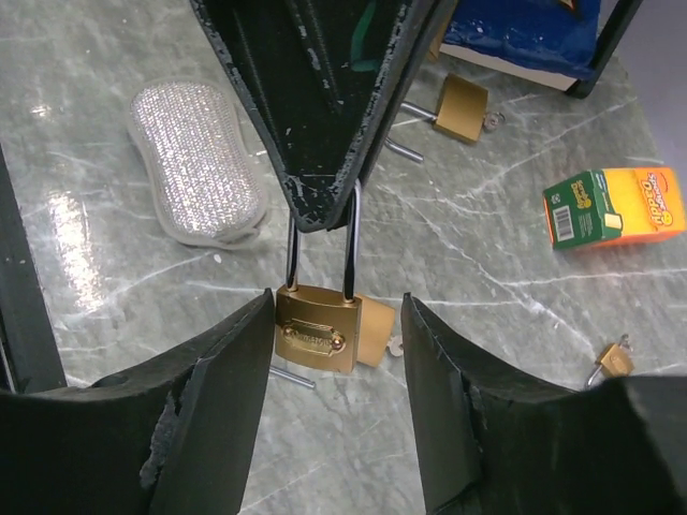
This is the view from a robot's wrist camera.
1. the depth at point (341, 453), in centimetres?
36.8 centimetres.
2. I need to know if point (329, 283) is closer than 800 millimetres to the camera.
Yep.
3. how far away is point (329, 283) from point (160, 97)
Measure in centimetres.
They're about 21.9 centimetres apart.
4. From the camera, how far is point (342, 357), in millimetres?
About 144 millimetres from the camera.
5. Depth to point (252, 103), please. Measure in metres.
Close to 0.118 metres.
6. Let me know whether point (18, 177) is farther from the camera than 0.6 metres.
Nope.
